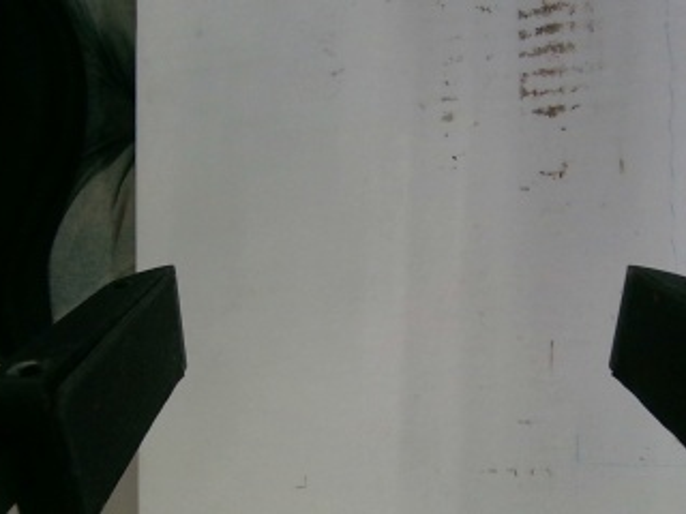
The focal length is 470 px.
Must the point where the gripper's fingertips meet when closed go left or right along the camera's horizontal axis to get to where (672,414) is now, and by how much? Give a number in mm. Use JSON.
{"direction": "right", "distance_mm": 47}

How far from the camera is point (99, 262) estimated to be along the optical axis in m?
0.376

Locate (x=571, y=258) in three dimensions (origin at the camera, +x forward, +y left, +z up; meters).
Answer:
(0.247, -0.123, -0.001)

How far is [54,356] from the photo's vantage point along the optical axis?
63 mm

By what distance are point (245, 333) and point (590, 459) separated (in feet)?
0.658

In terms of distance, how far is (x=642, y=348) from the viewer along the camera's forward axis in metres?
0.087

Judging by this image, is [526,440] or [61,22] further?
[61,22]

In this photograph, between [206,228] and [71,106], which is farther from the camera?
[71,106]

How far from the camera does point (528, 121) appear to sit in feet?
0.821

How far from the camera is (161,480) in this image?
0.277 metres

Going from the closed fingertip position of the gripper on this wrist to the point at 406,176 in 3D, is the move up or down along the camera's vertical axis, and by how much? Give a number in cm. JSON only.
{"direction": "up", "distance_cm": 5.1}

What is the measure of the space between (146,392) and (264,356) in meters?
0.191

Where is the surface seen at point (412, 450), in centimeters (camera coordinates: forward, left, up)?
(25.7, -3.9, -10.7)

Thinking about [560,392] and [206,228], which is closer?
[560,392]

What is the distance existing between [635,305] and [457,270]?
0.547 ft

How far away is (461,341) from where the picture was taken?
0.834 feet

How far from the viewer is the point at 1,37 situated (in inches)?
13.53

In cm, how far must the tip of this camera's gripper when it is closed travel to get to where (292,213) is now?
16.4

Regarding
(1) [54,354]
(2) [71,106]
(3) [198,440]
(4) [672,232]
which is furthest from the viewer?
(2) [71,106]

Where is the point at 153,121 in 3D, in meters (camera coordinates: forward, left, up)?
(0.280, 0.113, 0.081)

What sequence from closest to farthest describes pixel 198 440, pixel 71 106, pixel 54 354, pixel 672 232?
pixel 54 354 → pixel 672 232 → pixel 198 440 → pixel 71 106

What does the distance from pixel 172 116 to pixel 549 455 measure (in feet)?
0.940

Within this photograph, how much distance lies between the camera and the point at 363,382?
0.261m

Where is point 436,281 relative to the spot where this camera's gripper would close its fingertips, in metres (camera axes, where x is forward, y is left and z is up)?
(0.144, -0.040, -0.007)

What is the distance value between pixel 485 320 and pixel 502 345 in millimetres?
17

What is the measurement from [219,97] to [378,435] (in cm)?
21.5

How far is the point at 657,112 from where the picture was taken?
9.50 inches
